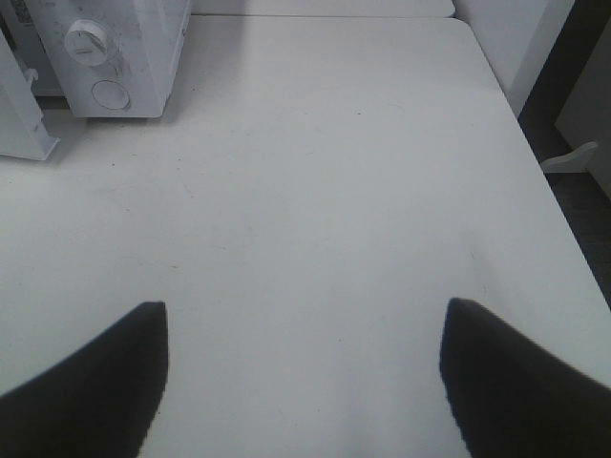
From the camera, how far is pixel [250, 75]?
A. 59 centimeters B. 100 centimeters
A. 59 centimeters

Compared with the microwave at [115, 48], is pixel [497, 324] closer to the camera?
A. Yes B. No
A. Yes

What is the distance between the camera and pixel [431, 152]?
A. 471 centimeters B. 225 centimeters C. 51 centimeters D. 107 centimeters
C. 51 centimeters

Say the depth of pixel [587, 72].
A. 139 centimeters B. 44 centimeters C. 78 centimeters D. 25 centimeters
A. 139 centimeters

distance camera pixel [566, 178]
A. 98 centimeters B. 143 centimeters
B. 143 centimeters

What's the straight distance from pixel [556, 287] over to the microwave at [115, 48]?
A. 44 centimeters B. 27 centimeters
A. 44 centimeters

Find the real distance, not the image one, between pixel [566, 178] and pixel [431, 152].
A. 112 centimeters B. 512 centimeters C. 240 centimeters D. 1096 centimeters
A. 112 centimeters

